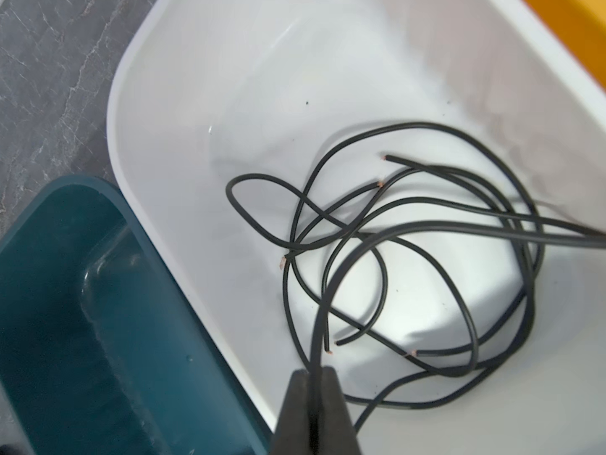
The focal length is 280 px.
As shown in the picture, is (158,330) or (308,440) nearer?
(308,440)

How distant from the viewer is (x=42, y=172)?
25.9 cm

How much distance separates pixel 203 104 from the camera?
6.94 inches

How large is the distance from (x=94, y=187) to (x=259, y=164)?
9.0 cm

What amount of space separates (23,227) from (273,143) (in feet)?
0.517

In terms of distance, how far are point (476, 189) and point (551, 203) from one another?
0.031m

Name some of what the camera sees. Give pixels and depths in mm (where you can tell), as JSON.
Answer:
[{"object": "black cable", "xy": [414, 226]}, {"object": "white plastic tray", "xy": [205, 87], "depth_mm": 168}]

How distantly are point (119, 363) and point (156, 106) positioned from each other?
8.03 inches

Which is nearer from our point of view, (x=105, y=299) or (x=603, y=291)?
(x=603, y=291)

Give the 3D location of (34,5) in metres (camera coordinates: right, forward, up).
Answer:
(-0.228, 0.244, 0.176)

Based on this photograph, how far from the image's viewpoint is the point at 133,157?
149 millimetres

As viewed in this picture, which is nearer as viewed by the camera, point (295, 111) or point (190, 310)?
point (190, 310)

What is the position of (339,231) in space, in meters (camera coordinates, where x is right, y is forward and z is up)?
(0.022, 0.172, -0.002)

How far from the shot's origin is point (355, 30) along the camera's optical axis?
0.520 ft

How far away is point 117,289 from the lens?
23.7 cm

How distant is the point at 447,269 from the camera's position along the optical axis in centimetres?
15.8

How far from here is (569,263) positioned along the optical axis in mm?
136

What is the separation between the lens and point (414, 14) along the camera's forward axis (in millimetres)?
127
